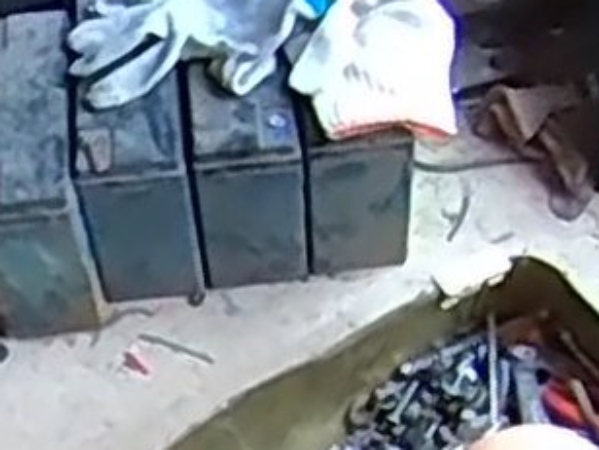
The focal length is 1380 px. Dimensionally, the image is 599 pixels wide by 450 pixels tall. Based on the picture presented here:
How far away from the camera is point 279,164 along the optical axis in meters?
0.945

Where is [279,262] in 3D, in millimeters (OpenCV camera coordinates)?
(-15, 28, 1040)

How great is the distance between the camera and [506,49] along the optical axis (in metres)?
1.136

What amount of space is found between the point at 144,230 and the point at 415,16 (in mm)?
249

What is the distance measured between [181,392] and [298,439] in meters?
0.101

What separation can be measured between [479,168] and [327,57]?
0.216 metres

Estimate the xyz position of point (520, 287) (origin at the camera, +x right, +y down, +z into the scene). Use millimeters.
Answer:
(147, 41, 923)

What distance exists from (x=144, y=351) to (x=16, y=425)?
0.107 meters

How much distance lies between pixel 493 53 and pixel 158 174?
1.127ft

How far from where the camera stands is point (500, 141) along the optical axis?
1.116m

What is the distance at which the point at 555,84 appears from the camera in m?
1.114

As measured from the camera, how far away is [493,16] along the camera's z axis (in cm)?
113.1

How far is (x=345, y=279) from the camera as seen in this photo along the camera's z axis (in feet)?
3.455

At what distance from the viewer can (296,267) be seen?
3.436 feet

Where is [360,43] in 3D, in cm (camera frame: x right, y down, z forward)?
(4.2, -12.5, 95.2)

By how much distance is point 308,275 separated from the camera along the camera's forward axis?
1052 mm

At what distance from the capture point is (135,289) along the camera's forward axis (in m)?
1.064

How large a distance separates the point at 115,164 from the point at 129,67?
7.3 centimetres
